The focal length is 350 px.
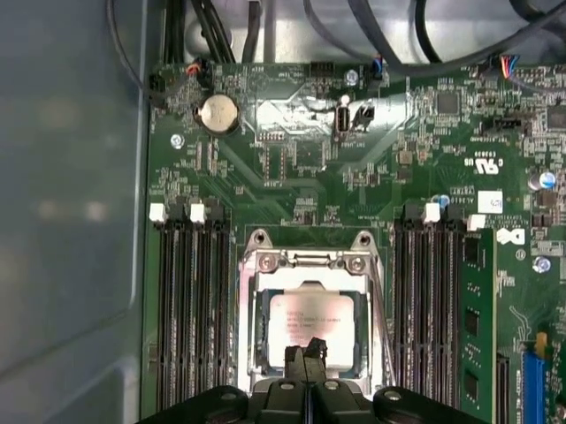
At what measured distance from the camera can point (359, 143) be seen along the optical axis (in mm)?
189

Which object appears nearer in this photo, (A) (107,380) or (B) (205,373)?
(A) (107,380)

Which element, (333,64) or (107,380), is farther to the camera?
(333,64)

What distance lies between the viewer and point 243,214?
190 millimetres

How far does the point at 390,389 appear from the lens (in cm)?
10.8

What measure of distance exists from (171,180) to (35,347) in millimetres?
102

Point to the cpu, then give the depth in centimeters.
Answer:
(311, 320), 17.8 centimeters

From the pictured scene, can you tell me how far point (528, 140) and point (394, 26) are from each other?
9.9cm

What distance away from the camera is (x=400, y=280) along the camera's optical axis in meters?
0.183

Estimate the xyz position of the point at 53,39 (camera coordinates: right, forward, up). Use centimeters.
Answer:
(-8.0, 12.1, 6.2)

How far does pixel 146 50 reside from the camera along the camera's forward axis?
190 mm

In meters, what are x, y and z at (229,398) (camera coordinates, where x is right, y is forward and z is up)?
(-0.015, 0.102, -0.053)

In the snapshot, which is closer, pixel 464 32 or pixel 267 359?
pixel 267 359

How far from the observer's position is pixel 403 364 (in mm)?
182

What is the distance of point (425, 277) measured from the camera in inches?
7.14

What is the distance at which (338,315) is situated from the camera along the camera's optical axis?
0.178 m

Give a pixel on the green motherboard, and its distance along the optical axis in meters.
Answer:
(292, 168), 0.190 meters

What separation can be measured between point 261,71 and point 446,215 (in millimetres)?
123

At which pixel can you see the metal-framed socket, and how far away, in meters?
[304,262], 0.182 meters

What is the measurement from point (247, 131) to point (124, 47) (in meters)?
0.072
